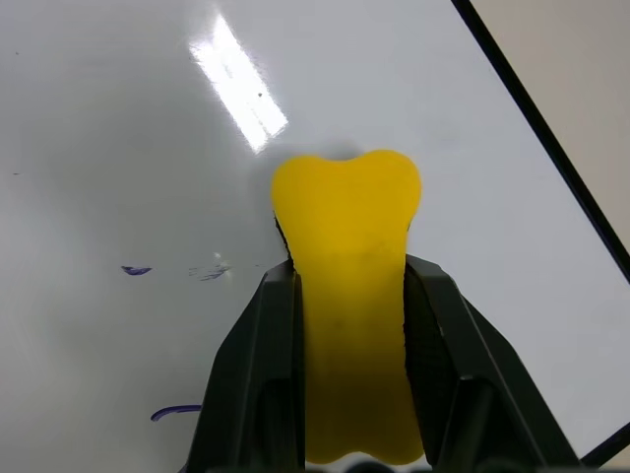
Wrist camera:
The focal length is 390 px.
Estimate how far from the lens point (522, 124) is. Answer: 10.7 centimeters
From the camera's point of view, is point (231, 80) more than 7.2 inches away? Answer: no
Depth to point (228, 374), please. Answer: 6.3 centimeters
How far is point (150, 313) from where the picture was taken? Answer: 9.7 centimeters
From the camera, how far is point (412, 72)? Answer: 10.3 centimeters
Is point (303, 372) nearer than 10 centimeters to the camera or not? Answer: yes
